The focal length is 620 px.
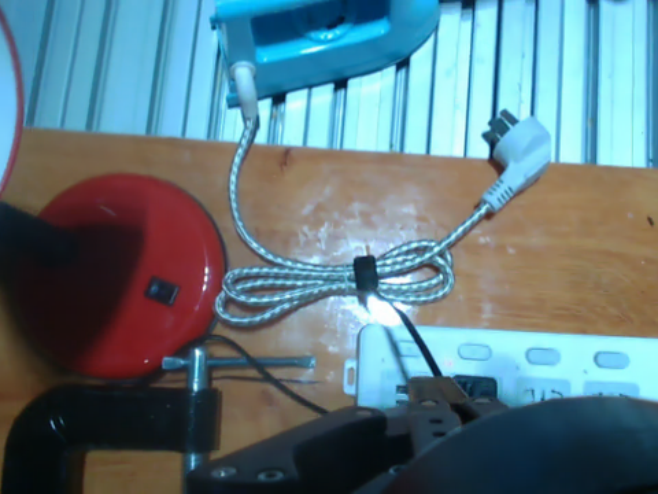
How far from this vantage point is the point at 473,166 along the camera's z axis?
0.448 metres

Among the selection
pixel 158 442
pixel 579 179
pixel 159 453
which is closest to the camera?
pixel 158 442

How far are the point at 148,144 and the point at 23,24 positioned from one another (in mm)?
141

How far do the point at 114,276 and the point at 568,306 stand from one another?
30.9 centimetres

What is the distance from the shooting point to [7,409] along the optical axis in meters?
0.425

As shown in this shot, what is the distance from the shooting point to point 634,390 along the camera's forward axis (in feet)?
1.272

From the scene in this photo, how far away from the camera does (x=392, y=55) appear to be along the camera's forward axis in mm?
450

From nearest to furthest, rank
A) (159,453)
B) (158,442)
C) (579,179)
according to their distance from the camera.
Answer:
(158,442)
(159,453)
(579,179)

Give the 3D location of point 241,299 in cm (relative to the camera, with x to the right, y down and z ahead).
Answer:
(-5.6, 3.4, 40.1)

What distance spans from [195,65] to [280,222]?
0.139 meters

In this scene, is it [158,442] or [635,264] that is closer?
[158,442]

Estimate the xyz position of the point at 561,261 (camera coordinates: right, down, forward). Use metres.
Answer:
(0.162, 0.010, 0.435)

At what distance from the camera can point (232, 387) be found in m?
0.424

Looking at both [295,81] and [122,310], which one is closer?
[122,310]

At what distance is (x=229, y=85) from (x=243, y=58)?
0.117 feet

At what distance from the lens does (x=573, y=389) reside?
389mm

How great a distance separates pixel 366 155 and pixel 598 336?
197mm

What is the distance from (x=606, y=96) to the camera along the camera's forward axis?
457 mm

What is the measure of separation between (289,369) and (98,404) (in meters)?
0.125

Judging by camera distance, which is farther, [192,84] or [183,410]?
[192,84]

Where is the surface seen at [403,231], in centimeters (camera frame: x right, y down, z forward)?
(5.3, -1.1, 44.0)

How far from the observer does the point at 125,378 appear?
40.8 cm

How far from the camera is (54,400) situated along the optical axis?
0.394m
